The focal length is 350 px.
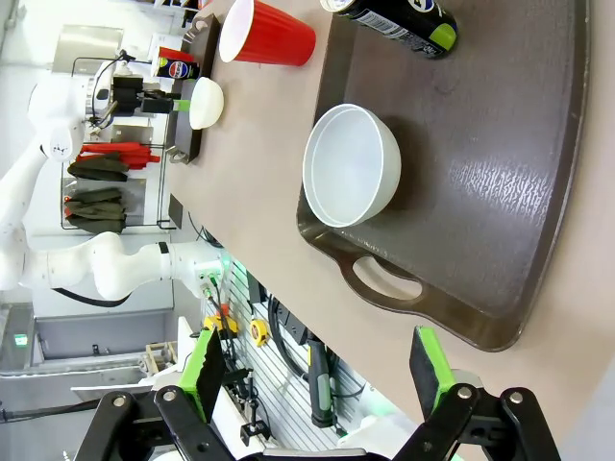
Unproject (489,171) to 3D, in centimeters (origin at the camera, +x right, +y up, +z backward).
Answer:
(14.2, 5.2, -24.5)

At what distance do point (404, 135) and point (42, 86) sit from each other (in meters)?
0.64

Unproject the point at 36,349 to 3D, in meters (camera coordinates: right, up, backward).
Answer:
(-3.268, -1.342, -3.128)

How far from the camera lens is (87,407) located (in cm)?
54.8

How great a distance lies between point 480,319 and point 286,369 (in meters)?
0.62

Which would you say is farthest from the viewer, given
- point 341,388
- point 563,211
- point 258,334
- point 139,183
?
point 139,183

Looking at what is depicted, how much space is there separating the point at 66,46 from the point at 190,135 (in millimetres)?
3405

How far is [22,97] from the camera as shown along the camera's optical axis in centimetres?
252.5

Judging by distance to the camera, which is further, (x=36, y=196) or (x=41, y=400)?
(x=36, y=196)

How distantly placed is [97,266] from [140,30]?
3.49 m

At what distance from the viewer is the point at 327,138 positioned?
0.35m

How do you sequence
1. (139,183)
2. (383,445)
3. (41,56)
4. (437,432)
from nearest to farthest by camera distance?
1. (437,432)
2. (383,445)
3. (41,56)
4. (139,183)

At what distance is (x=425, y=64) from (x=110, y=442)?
34.3cm

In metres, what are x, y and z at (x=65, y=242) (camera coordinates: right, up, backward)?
(-2.793, -0.054, -3.335)

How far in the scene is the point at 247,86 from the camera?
1.939 feet

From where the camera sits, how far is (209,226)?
754mm

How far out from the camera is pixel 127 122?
3.46 meters

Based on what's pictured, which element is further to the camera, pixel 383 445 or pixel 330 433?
pixel 330 433

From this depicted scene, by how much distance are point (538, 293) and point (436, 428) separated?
17.3cm

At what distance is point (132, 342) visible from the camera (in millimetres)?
4076

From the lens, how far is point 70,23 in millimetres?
2539

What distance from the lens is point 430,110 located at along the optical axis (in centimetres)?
28.6

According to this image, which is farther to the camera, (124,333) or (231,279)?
(124,333)
